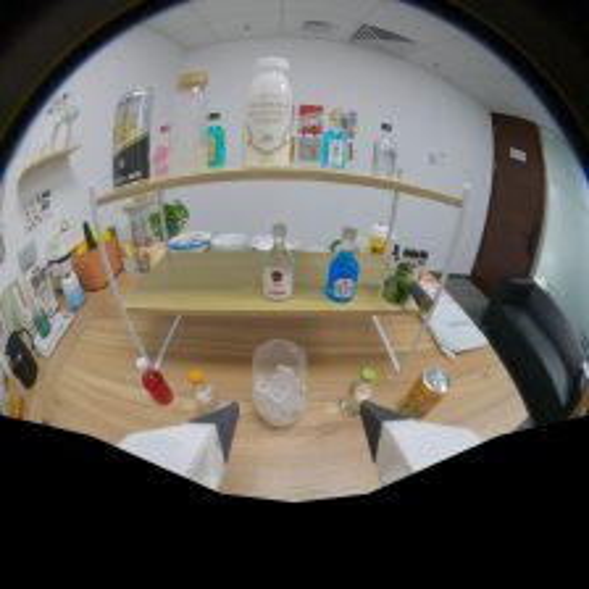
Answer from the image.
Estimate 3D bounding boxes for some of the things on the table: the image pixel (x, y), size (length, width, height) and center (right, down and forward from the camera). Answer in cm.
- red liquid bottle: [153, 379]; [3.7, 2.6, 9.8]; [-21.5, 14.1, 29.2] cm

